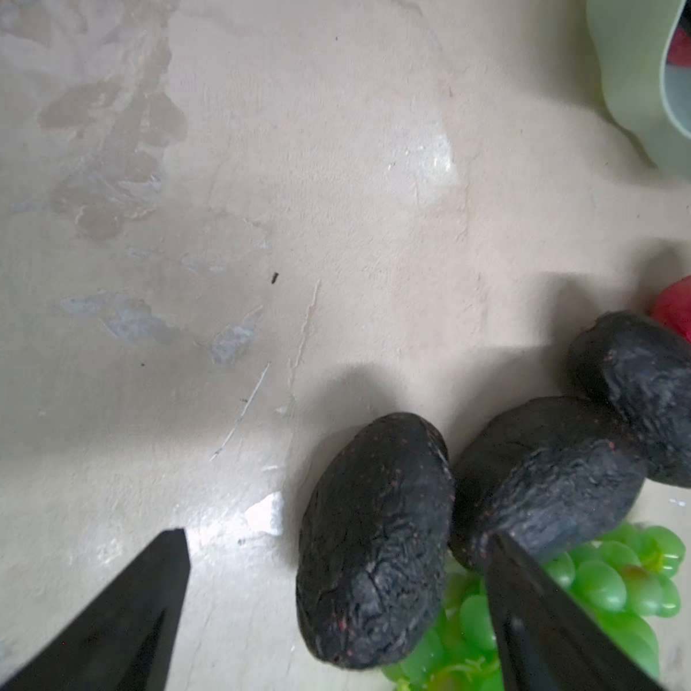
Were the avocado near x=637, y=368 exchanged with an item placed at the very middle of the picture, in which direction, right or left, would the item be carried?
Right.
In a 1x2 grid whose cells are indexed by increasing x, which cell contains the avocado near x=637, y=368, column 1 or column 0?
Column 1.
